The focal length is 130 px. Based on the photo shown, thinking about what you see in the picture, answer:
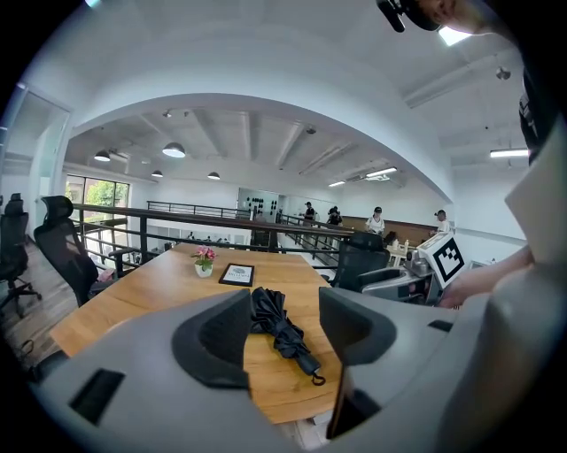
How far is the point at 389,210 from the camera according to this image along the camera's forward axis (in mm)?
4279

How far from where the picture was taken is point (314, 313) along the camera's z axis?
0.43 metres

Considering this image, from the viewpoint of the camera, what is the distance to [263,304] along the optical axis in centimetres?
33.1

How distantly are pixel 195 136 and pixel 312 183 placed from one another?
16.957ft

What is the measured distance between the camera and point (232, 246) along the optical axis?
3.735ft

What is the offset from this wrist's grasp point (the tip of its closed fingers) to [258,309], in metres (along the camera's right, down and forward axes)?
(-0.076, 0.172, 0.210)

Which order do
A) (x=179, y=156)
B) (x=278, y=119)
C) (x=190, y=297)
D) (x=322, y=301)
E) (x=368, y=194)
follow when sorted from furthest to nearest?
(x=368, y=194) > (x=278, y=119) > (x=179, y=156) > (x=190, y=297) > (x=322, y=301)

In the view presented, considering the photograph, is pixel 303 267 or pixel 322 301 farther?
pixel 303 267

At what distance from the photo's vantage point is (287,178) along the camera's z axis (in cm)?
588.3

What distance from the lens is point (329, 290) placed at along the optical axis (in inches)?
3.40

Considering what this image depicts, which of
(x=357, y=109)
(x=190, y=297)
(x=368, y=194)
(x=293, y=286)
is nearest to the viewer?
(x=190, y=297)

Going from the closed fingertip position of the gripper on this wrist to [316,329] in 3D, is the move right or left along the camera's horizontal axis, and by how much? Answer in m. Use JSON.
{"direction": "right", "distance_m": 0.097}

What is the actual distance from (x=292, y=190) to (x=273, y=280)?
564.6 centimetres

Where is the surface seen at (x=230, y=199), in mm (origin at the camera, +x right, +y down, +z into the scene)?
(-2371, -1155, 5682)

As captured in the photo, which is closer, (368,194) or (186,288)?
(186,288)

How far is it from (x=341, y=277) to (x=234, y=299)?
1368mm

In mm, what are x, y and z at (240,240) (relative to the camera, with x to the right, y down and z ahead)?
(-1874, 650, 5602)

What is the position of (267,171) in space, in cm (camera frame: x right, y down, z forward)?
(-75.4, -244.3, 574.5)

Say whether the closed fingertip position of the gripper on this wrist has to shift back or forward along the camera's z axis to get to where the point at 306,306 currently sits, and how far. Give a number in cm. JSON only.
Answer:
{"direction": "forward", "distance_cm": 36.5}

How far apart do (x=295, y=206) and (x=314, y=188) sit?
4.107 feet

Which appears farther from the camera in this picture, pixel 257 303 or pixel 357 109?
pixel 357 109

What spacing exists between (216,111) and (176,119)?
131.9 centimetres

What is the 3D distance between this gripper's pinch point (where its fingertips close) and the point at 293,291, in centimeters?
53.1

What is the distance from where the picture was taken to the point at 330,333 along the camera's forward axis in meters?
0.07

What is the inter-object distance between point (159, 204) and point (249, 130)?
17.129 ft

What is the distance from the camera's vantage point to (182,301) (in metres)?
0.36

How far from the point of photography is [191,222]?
99.9 centimetres
